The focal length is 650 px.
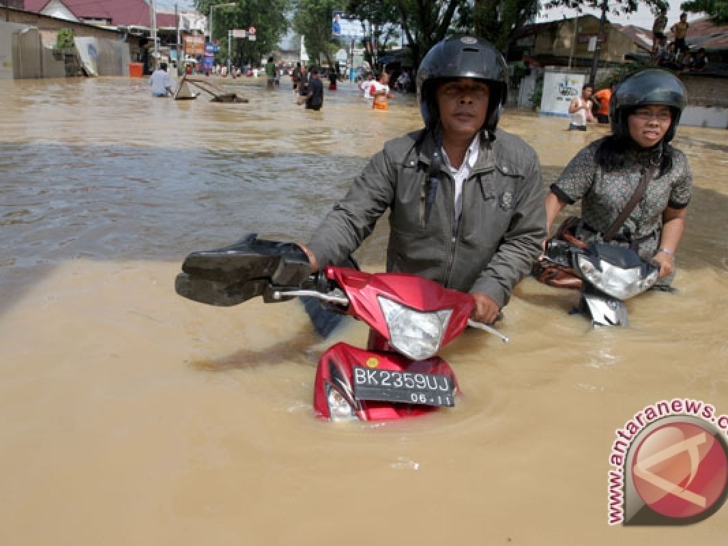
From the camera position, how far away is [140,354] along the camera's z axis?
3.08m

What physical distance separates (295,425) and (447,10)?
33159mm

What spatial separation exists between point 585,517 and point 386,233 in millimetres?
3996

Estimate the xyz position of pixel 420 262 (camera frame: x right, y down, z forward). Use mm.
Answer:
(252, -47, 2930)

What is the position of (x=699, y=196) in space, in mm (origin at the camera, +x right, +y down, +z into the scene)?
(4215, -958, 8335)

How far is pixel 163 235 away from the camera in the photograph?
5216mm

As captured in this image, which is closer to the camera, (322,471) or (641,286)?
(322,471)

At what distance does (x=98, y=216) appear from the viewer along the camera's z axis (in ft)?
18.3

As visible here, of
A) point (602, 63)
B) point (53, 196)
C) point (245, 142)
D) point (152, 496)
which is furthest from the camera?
point (602, 63)

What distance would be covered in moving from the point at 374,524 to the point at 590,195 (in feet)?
8.81

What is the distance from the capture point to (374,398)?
7.43 ft

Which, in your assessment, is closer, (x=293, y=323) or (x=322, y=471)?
(x=322, y=471)

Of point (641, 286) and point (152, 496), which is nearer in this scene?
point (152, 496)

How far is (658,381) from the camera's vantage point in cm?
307

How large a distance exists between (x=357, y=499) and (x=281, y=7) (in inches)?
2925

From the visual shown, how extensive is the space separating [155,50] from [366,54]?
61.9 ft

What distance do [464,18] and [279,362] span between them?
3344 cm

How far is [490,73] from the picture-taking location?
2.58 metres

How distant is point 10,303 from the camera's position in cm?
360

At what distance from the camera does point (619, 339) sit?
139 inches

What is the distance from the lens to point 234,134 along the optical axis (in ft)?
41.8

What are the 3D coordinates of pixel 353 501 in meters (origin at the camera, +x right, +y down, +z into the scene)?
(-0.04, 0.73, 2.08)

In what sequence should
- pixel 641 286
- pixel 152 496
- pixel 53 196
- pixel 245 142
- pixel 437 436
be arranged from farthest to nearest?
pixel 245 142 > pixel 53 196 > pixel 641 286 > pixel 437 436 > pixel 152 496
